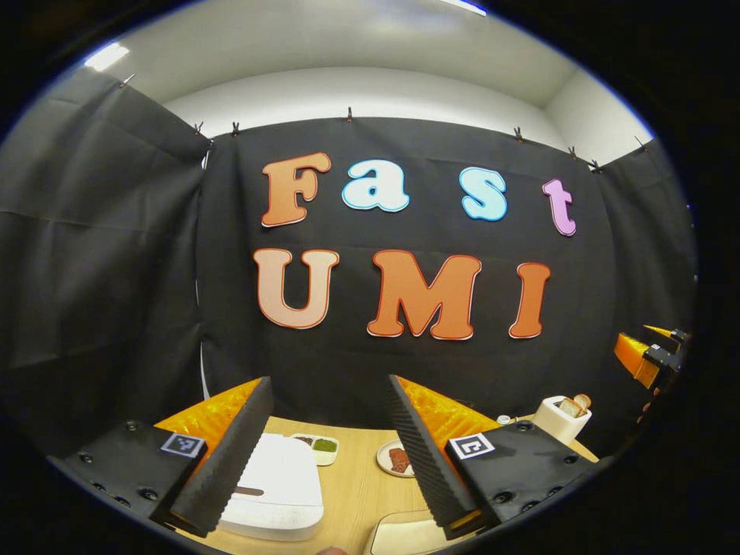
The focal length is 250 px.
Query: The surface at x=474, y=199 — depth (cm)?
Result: Roughly 82.9 centimetres.
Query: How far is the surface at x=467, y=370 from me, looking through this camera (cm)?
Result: Depth: 79.1 centimetres.
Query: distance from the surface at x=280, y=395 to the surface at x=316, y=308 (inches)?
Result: About 17.9 inches, straight-line.
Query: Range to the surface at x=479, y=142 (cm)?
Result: The surface at x=479, y=142 sits about 84.4 centimetres away.
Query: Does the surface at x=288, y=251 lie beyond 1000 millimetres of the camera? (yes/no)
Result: no
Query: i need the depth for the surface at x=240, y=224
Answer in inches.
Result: The surface at x=240, y=224 sits about 35.8 inches away.
